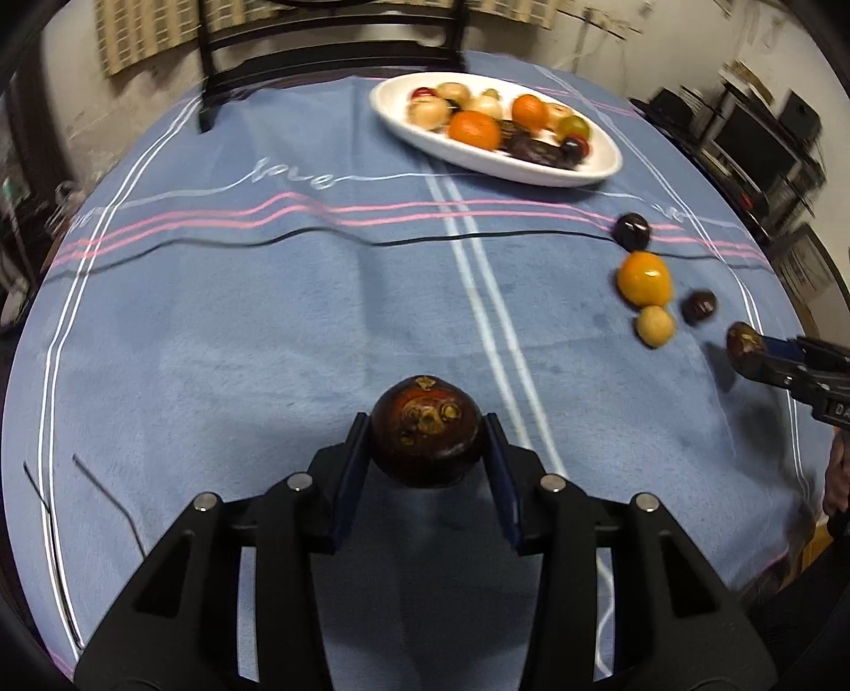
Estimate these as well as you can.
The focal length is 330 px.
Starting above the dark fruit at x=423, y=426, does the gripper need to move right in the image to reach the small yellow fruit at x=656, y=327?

Yes.

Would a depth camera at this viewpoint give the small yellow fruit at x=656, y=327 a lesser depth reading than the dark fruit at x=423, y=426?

No.

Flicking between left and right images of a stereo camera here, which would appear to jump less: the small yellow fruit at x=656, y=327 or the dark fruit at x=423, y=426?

The small yellow fruit.

